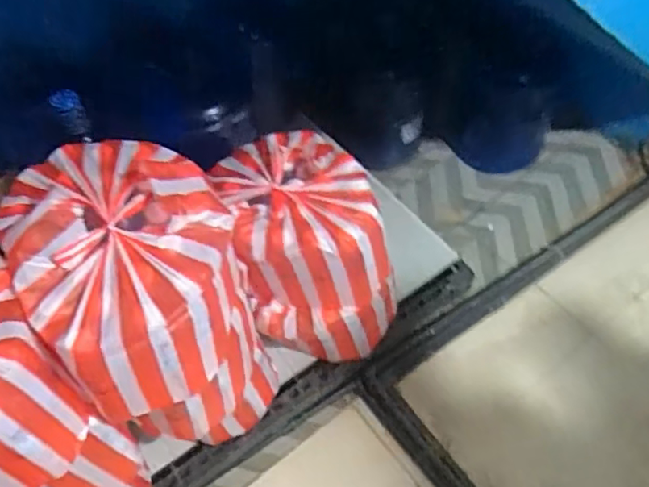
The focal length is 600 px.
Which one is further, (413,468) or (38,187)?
(413,468)

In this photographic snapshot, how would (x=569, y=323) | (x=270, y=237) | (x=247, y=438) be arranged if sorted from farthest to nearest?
1. (x=569, y=323)
2. (x=247, y=438)
3. (x=270, y=237)

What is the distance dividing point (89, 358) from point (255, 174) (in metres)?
0.47

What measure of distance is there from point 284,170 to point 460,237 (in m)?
0.66

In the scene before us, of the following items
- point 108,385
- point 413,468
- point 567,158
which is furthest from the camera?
point 567,158

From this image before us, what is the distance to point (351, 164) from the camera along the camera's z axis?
1060 millimetres

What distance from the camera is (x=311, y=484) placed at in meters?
1.30

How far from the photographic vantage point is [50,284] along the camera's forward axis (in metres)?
0.73

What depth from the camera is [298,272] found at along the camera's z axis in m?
1.02

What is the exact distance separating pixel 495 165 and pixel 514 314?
19.53 inches

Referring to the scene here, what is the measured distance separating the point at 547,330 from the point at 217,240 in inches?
37.19

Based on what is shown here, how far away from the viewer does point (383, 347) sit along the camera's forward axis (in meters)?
1.35

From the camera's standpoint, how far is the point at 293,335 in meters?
1.12

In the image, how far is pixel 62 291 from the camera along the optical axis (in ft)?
2.40

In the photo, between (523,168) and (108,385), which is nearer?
(108,385)

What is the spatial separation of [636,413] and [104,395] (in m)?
1.14

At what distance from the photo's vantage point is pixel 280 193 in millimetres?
1019

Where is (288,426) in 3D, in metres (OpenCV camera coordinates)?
(-0.082, 0.410, 1.335)

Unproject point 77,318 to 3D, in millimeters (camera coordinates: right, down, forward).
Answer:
(-292, 89, 697)

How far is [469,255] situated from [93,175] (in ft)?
3.28

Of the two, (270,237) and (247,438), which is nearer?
(270,237)

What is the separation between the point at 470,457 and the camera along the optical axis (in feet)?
4.31

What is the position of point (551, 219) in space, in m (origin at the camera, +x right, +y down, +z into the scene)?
(0.593, -0.062, 1.575)
